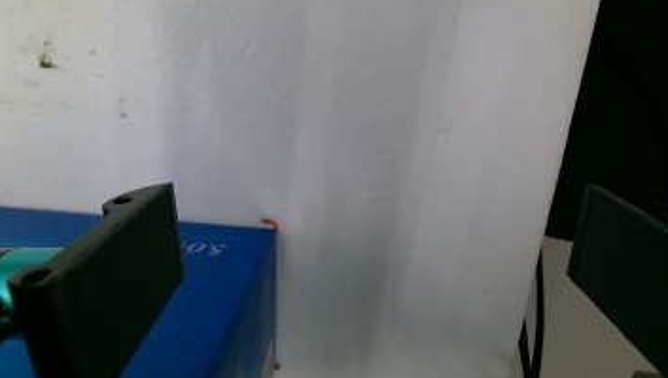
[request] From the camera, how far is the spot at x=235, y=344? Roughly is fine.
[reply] The spot at x=235, y=344 sits about 0.15 m away.
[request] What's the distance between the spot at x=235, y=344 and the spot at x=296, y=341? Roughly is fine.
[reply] ~0.11 m
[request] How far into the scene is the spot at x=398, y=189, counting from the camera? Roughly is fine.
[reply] The depth is 0.21 m.
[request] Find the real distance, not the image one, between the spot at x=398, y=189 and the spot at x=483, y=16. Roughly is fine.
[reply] Roughly 0.09 m.
